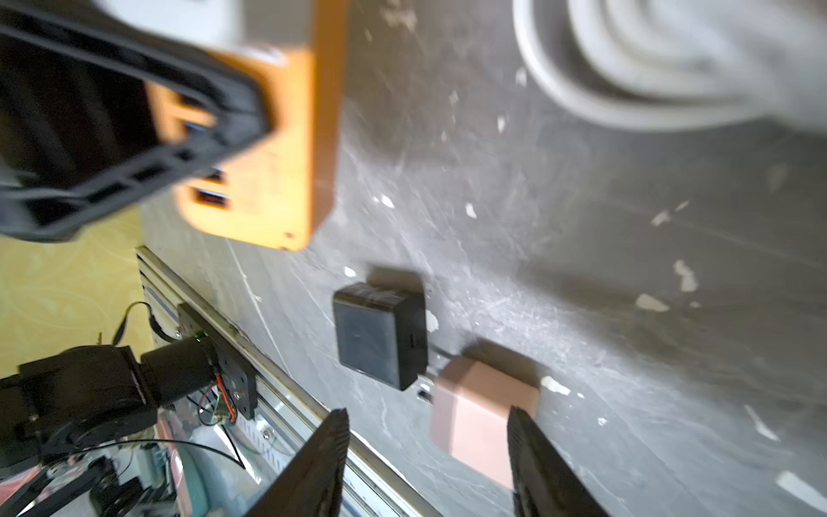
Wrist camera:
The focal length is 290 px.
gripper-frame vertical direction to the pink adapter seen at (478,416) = down
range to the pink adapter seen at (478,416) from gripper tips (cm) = 4.3
